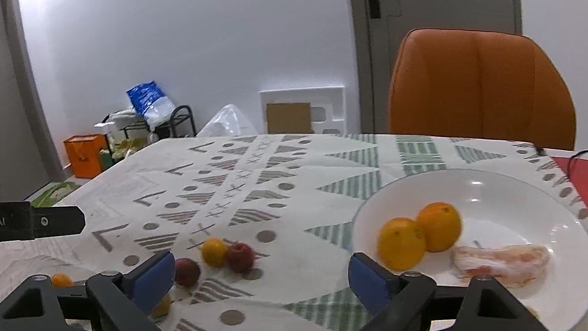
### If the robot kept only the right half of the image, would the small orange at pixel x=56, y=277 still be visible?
No

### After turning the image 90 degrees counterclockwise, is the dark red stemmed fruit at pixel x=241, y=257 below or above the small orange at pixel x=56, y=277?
Above

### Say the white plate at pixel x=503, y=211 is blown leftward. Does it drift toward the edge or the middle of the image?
The middle

